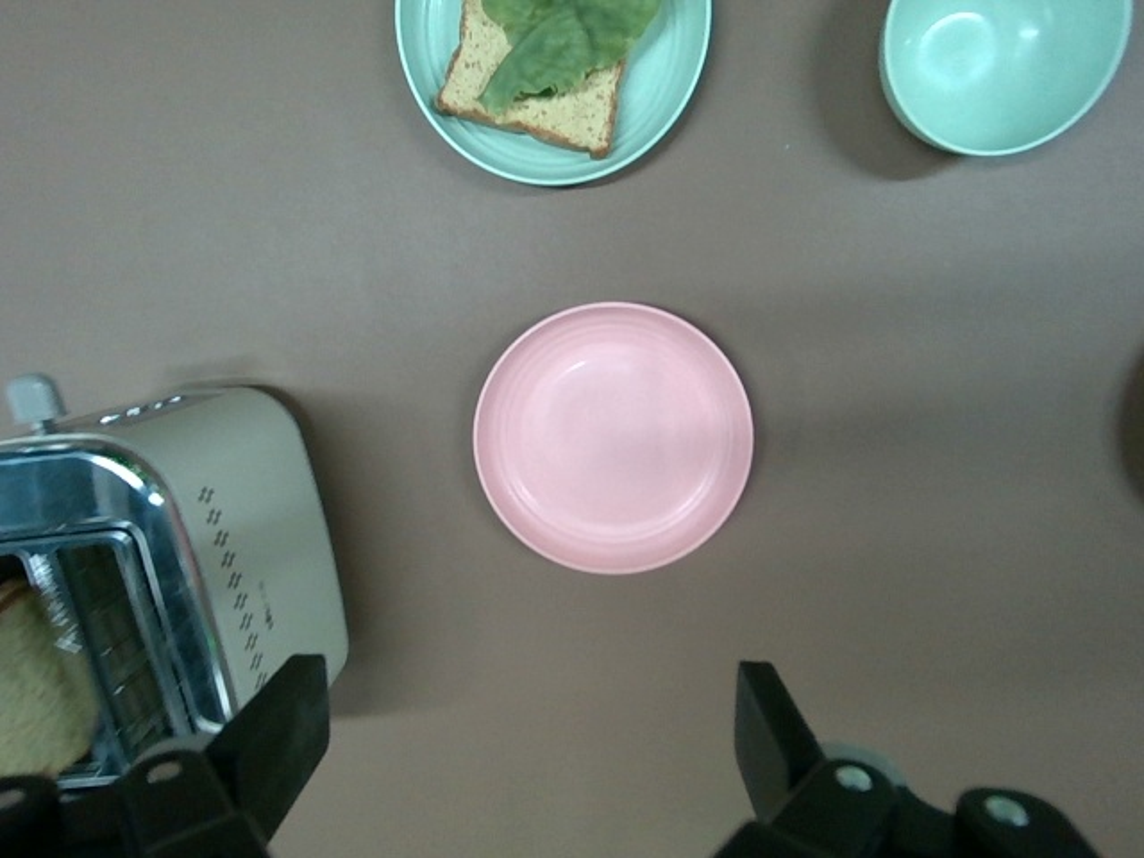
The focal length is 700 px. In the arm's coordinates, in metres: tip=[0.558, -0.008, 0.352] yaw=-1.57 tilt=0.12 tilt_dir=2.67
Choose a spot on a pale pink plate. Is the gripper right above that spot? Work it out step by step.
Pale pink plate: pixel (615, 438)
Where the gripper would land: (590, 427)
Offset right in the image ≈ 0.019 m
Offset up in the image ≈ -0.009 m
Image right, in the arm's axes = (cos(yaw), sin(yaw)) = (cos(-1.57), sin(-1.57)) = (0.001, -1.000)
Image up, in the arm's axes = (-sin(yaw), cos(yaw)) = (1.000, 0.001)
Move = offset right * image right + offset up * image up = 0.019 * (0.001, -1.000) + (-0.009) * (1.000, 0.001) = (-0.009, -0.019) m
Target = tip + move = (0.558, -0.008) + (-0.009, -0.019) = (0.549, -0.027) m
Distance to move = sqrt((-0.009)^2 + (-0.019)^2) = 0.021 m
Lined up (within 0.02 m)? 0.021 >= 0.02, so no
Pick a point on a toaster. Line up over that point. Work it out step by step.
Toaster: pixel (159, 571)
Where the gripper would land: (590, 427)
Offset right in the image ≈ -0.222 m
Offset up in the image ≈ -0.044 m
Image right, in the arm's axes = (cos(yaw), sin(yaw)) = (cos(-1.57), sin(-1.57)) = (0.001, -1.000)
Image up, in the arm's axes = (-sin(yaw), cos(yaw)) = (1.000, 0.001)
Move = offset right * image right + offset up * image up = -0.222 * (0.001, -1.000) + (-0.044) * (1.000, 0.001) = (-0.044, 0.222) m
Target = tip + move = (0.558, -0.008) + (-0.044, 0.222) = (0.514, 0.214) m
Distance to move = sqrt((-0.044)^2 + 0.222^2) = 0.226 m
Lined up to begin with (within 0.02 m)? 0.226 >= 0.02, so no
